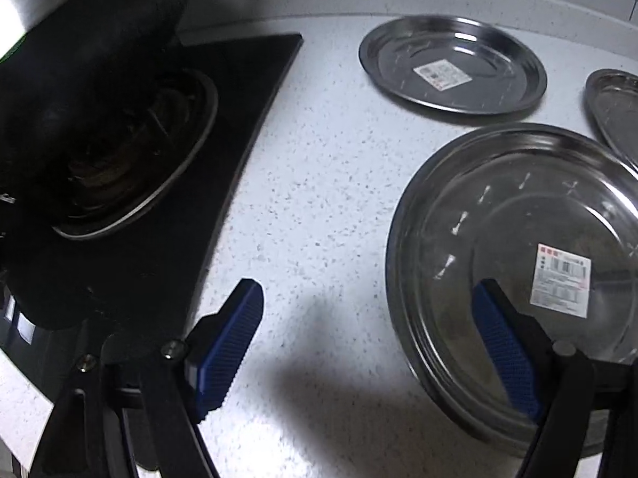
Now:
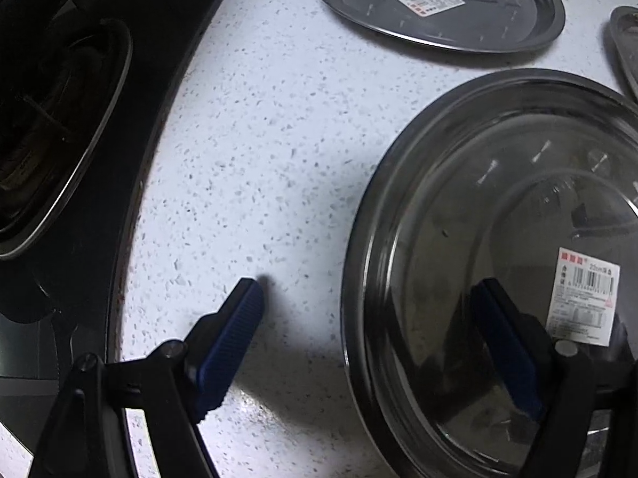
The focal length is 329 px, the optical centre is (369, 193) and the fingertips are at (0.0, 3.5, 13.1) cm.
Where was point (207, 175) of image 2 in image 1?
[286, 190]
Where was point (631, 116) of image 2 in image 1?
[597, 152]
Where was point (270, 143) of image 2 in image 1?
[334, 171]
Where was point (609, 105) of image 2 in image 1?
[580, 146]
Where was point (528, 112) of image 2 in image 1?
[514, 153]
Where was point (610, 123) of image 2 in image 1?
[581, 159]
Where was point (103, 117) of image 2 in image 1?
[196, 143]
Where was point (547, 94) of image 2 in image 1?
[529, 140]
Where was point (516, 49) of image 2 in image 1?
[509, 110]
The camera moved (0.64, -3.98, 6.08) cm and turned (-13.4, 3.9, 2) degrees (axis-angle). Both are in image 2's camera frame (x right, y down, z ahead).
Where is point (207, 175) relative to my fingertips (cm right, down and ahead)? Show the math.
Match in image 1: (286, 190)
Lens distortion: large, but it mostly cancels out here
Corrected for the turn = (286, 190) rotated by (13.4, -3.9, -2) degrees = (257, 114)
Parallax in y = 114 - 175 = -61 px
Pixels from centre = 114 - 193 = -79 px
Depth = (focal length * move down - pixels from centre * move ahead) / parallax = (329 * (-3.98) - (-79) * 6.08) / (-61) = (-1309.42 - (-480.32)) / (-61) = -829.1 / (-61) = 13.6 cm
Right of the camera: about -7.3 cm
Down from the camera: about -0.8 cm
Offset = (right, down, depth) - fingertips = (-7.3, -0.8, 13.6) - (0.0, 3.5, 13.1) = (-7.3, -4.3, 0.5) cm
If I closed now, would that point be between the fingertips? no
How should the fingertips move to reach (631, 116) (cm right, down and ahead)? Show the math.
Match in image 1: (597, 152)
Lens distortion: too large to triangulate
Depth by eye: about 13.6 cm
Right of the camera: about 14.7 cm
Down from the camera: about -4.3 cm
Offset = (right, down, depth) - fingertips = (14.7, -4.3, 13.6) - (0.0, 3.5, 13.1) = (14.7, -7.8, 0.5) cm
If I closed now, would that point be between the fingertips? no
